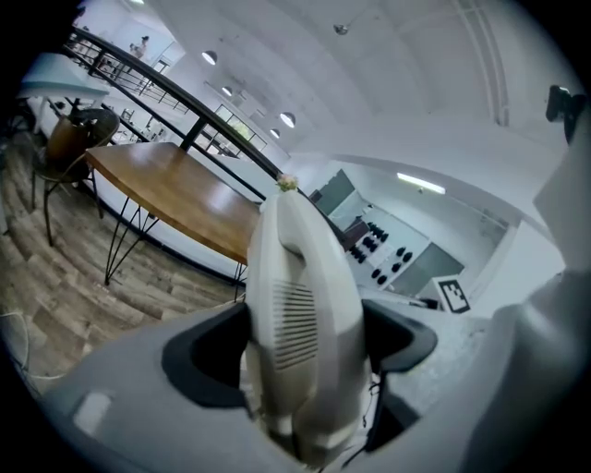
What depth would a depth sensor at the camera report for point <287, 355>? 0.07 m
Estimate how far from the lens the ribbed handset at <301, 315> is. 0.08 m
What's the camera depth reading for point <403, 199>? 3.68 m
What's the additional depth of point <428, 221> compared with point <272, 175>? 1.88 m
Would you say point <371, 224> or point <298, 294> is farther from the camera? Point <371, 224>
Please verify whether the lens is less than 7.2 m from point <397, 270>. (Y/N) Y
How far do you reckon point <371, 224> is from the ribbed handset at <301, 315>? 4.78 m
